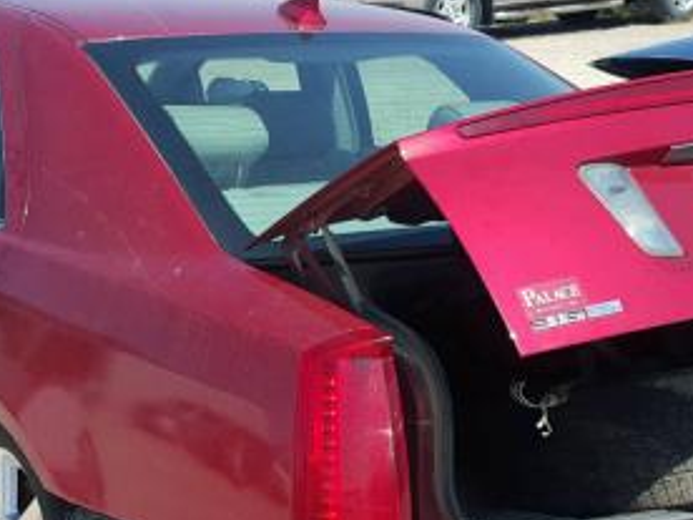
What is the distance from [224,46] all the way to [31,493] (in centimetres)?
109

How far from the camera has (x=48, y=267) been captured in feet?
10.9

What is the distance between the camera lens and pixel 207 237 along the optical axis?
3077 millimetres

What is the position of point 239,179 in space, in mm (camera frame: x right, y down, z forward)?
(-215, -161, 3374)

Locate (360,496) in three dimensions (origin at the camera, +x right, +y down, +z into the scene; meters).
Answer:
(0.02, 0.38, 2.66)

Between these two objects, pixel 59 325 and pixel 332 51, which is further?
pixel 332 51

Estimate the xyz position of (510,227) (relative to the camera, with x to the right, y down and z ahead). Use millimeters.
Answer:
(247, -48, 2527)

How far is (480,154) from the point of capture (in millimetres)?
2602

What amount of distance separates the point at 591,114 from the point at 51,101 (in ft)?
4.32

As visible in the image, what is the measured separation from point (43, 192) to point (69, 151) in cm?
10

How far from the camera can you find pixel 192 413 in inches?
112

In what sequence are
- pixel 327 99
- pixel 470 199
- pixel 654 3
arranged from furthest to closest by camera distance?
pixel 654 3 > pixel 327 99 > pixel 470 199

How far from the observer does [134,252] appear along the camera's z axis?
3.15 meters

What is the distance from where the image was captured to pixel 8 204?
351cm

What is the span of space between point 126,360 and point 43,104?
2.53 ft

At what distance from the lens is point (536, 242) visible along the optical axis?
252 cm

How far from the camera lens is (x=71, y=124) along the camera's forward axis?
345 centimetres

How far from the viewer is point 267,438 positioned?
2719mm

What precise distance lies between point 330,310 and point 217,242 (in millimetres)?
352

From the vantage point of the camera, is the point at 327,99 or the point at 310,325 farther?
the point at 327,99

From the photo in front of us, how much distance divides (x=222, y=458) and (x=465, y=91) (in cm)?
156

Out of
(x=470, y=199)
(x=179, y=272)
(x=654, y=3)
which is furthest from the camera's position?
(x=654, y=3)
